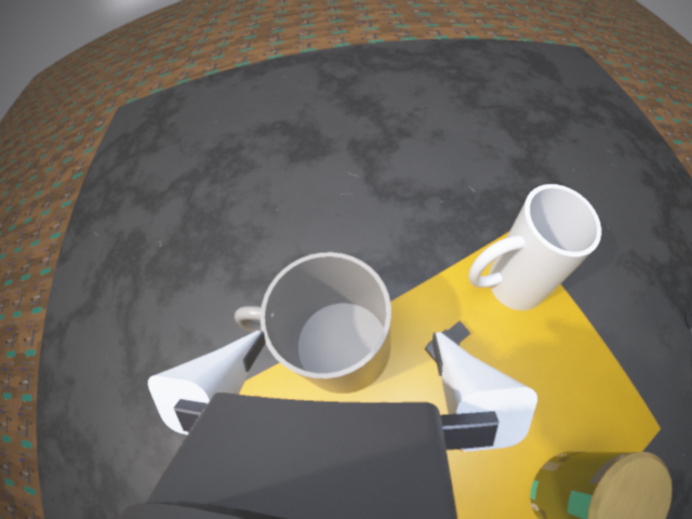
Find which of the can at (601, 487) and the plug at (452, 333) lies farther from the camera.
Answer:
The farther one is the plug.
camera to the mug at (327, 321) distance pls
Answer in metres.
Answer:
Maybe 0.32 metres.
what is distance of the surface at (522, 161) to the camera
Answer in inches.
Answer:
Roughly 15 inches.
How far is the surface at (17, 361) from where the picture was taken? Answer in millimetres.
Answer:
Around 1124 millimetres.
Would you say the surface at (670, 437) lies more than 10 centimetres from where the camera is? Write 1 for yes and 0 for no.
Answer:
1
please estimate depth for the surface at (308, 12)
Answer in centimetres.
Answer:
Roughly 225 centimetres.
